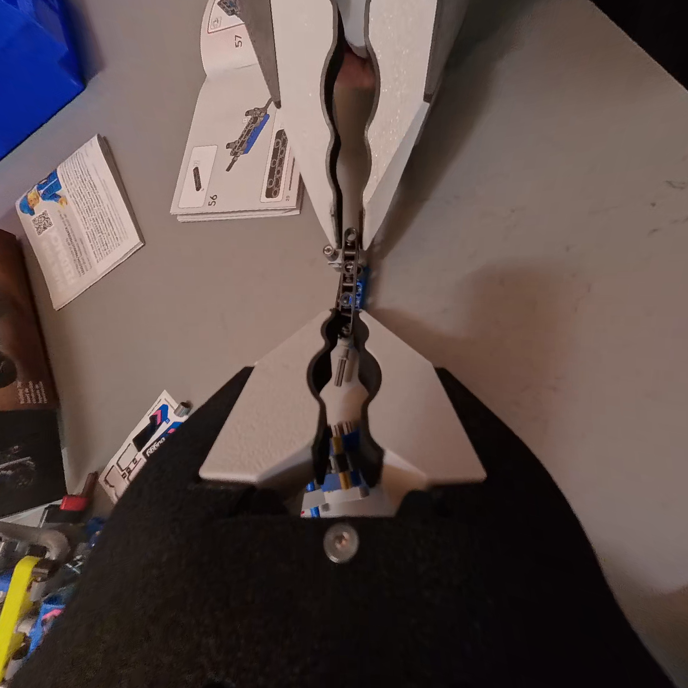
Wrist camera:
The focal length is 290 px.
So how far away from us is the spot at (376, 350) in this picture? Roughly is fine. That's 4 in.
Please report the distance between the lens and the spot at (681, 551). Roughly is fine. Maybe 5 in.
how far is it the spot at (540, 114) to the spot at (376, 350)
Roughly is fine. Around 7 in, point to point.
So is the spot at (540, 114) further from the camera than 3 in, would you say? Yes
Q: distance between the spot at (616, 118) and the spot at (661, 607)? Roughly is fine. 9 in or so.
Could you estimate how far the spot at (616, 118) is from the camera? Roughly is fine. Close to 6 in.
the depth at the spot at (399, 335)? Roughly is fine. I'd say 7 in.
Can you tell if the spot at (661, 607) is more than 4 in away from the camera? Yes
